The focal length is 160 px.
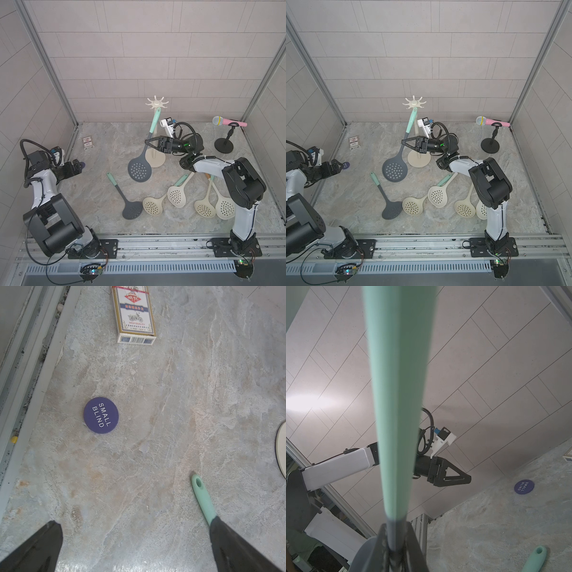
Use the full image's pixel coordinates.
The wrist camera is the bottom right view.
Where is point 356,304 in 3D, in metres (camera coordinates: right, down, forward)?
(-0.262, -0.419, 0.556)

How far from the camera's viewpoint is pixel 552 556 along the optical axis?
1.128 ft

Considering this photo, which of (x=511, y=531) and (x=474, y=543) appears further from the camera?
(x=474, y=543)

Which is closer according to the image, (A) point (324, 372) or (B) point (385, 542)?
(B) point (385, 542)

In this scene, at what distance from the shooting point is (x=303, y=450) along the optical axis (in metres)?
0.688

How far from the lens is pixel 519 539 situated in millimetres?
403

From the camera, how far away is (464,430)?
649 mm

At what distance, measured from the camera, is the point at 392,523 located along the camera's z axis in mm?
57

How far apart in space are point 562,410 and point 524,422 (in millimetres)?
102

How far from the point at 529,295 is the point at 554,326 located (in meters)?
0.109

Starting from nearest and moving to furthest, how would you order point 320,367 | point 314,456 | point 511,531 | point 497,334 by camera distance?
point 511,531 < point 497,334 < point 320,367 < point 314,456

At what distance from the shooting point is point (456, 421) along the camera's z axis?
2.103 feet

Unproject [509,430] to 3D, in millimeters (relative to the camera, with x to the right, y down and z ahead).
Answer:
(274, 9, 641)

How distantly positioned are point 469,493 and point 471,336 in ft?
1.785

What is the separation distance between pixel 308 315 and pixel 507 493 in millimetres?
917

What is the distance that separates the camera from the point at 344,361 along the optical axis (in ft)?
1.962

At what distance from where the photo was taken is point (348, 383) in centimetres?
61.5
